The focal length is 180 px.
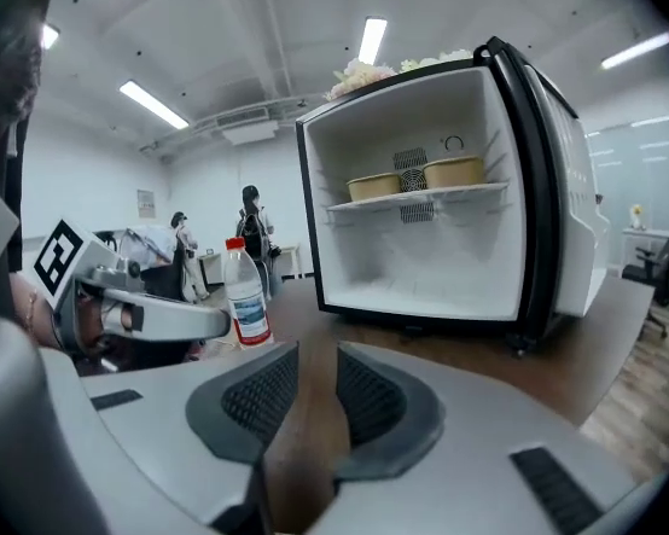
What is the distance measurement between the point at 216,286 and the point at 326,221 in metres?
3.918

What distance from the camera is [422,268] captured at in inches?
19.22

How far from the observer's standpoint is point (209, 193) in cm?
311.5

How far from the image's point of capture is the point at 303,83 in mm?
2132

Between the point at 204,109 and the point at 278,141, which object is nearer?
the point at 204,109

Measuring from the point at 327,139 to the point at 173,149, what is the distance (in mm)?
4702

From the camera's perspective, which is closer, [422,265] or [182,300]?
[422,265]

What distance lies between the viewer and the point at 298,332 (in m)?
0.401

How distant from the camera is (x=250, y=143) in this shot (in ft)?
9.820

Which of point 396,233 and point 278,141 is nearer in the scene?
point 396,233

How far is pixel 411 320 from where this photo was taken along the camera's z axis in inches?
13.23

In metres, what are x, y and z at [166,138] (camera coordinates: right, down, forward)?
(-3.184, -2.428, 2.141)

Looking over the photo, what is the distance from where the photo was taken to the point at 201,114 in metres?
2.115

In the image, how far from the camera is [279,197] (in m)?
3.262

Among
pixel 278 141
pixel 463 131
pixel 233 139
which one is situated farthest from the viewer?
pixel 278 141

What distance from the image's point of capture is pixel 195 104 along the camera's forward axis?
6.012 ft

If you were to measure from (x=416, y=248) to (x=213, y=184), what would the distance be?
411.8cm

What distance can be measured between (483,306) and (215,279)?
415.2cm

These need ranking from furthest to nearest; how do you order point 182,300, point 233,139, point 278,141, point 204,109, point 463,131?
1. point 278,141
2. point 233,139
3. point 204,109
4. point 182,300
5. point 463,131

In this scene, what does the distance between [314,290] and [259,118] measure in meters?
3.260

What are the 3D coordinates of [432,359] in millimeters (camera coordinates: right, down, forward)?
(162, 152, 270)

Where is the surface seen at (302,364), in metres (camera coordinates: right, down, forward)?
(-0.054, 0.171, 0.301)

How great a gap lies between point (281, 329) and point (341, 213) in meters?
0.319
